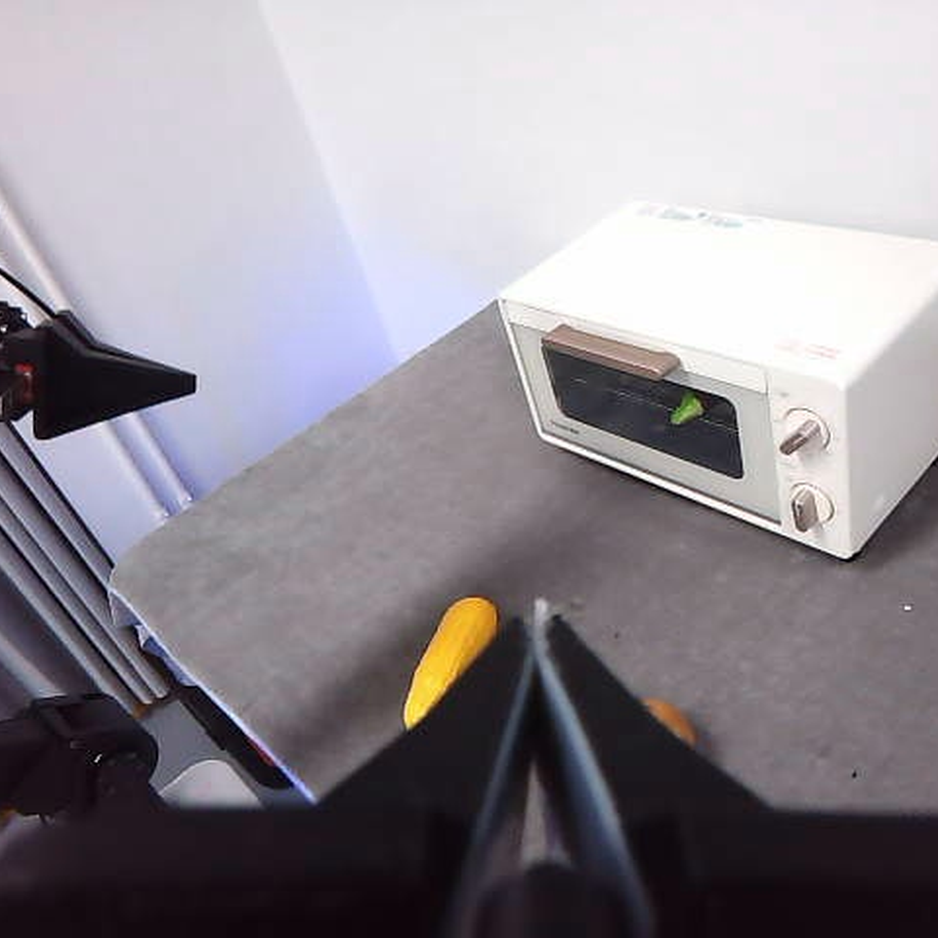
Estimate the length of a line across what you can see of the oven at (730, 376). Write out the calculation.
Actual span ≈ 26.6 cm
Edge pixels: (712, 507), (752, 218)
Apparent span = sqrt((752 - 712)^2 + (507 - 218)^2) = 292 px
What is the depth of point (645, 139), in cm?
104.1
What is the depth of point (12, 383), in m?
0.507
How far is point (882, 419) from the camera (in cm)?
66.9
